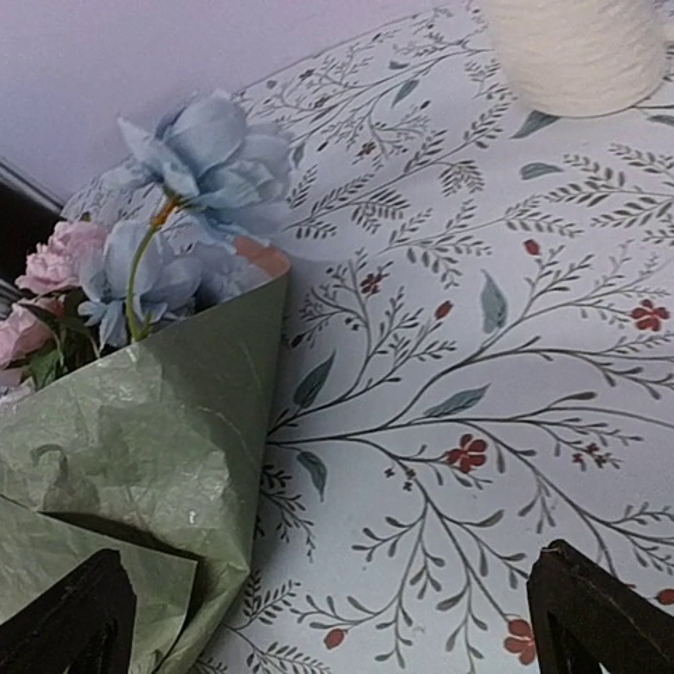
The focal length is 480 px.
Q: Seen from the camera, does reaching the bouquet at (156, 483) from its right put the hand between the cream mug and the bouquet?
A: yes
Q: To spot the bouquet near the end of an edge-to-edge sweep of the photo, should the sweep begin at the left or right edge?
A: right
